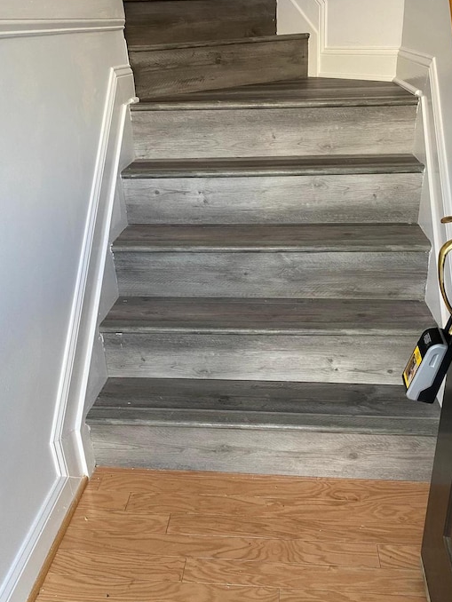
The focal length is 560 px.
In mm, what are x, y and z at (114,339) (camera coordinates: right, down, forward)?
(-344, 119, 1728)

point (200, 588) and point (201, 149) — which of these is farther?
point (201, 149)

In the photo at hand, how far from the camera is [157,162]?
206cm

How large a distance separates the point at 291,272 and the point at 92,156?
70 centimetres

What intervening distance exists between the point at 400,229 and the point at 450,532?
1.04 metres

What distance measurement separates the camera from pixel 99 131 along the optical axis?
1.77 metres

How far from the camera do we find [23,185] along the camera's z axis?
127 centimetres

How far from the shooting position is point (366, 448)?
1563 mm

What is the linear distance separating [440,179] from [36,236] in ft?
3.68

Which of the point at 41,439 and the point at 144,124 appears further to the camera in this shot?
the point at 144,124

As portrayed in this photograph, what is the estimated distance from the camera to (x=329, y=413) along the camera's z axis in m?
1.56

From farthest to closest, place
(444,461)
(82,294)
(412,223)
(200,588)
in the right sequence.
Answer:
1. (412,223)
2. (82,294)
3. (200,588)
4. (444,461)

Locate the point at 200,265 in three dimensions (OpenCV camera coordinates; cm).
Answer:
(-8, -12, 182)

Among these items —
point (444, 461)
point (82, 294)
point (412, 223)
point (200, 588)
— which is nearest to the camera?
point (444, 461)

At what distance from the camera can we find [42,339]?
1375mm

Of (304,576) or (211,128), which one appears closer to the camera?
(304,576)

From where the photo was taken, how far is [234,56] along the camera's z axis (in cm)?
238

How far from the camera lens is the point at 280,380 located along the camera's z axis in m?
1.73

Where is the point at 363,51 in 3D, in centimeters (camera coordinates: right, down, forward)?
(60, -108, 246)

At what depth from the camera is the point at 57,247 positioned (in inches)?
57.3

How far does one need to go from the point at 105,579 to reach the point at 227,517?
347 millimetres

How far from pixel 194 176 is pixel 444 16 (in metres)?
0.89

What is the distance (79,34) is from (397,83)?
1277mm
